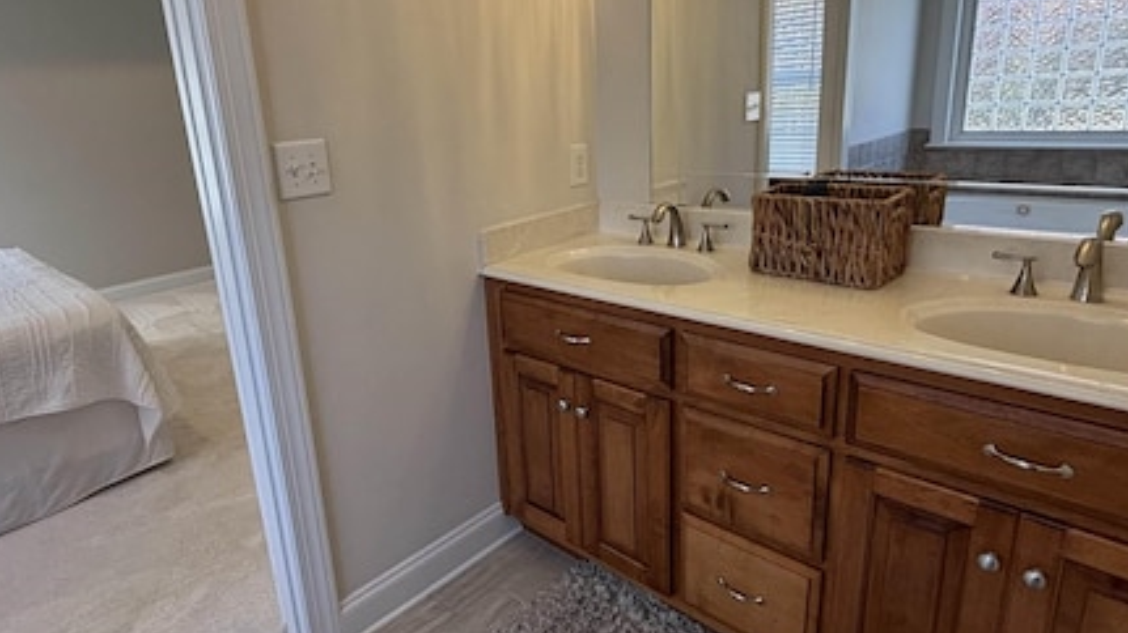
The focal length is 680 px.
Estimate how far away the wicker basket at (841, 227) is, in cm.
153.5
